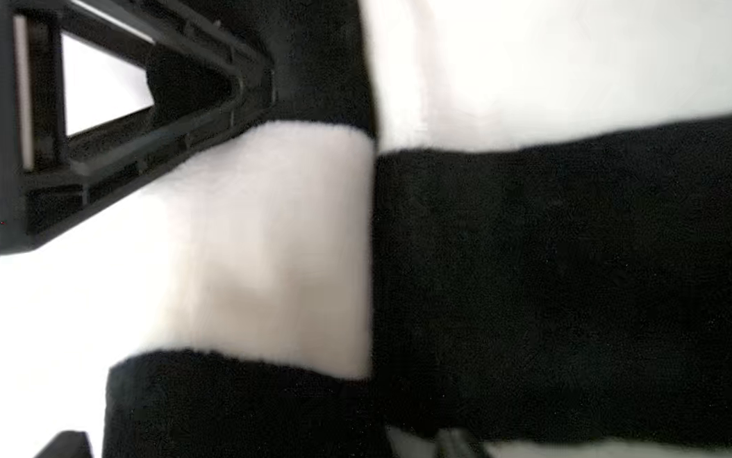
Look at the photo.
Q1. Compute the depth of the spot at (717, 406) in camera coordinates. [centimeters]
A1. 11.0

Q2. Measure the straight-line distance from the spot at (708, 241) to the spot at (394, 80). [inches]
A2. 3.1

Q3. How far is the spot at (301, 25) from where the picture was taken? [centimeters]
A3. 12.7

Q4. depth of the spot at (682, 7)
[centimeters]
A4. 11.8

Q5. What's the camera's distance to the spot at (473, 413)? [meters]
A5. 0.126

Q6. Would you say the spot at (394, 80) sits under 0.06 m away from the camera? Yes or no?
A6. No.

